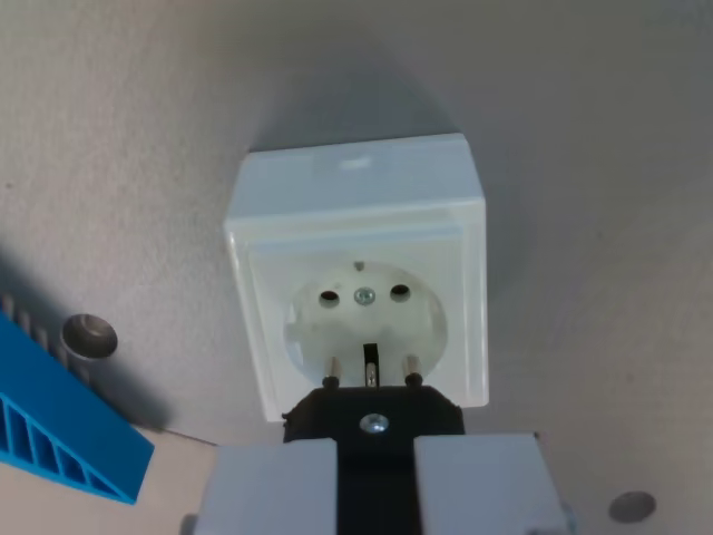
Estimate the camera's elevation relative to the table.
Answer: It's 185 mm up.
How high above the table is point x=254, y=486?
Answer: Its height is 115 mm.
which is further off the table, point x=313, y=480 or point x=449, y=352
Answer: It's point x=313, y=480.
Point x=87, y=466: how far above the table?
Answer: It's 33 mm up.
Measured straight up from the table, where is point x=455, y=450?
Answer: It's 108 mm up.
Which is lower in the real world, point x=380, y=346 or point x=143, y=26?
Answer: Point x=143, y=26 is lower.
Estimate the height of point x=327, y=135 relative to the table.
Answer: Its height is 0 mm.
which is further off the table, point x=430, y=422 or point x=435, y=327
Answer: It's point x=430, y=422.
